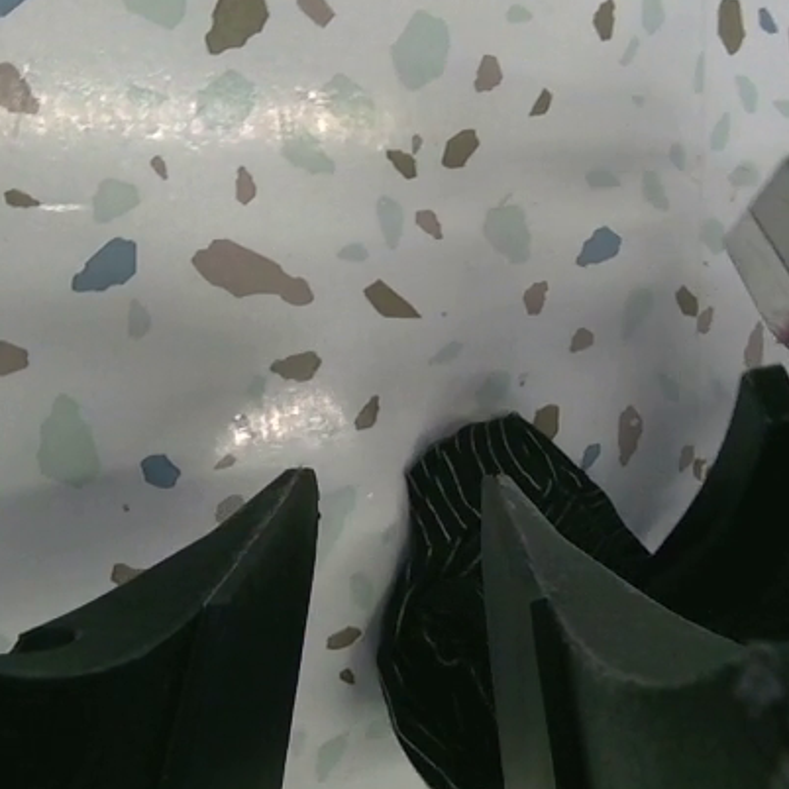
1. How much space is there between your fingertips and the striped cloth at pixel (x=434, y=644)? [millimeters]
75 mm from the fingertips.
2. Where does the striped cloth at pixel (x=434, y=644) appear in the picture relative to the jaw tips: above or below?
In the picture, the striped cloth at pixel (x=434, y=644) is below the jaw tips.
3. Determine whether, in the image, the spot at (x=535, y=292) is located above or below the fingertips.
The spot at (x=535, y=292) appears above the fingertips in the image.
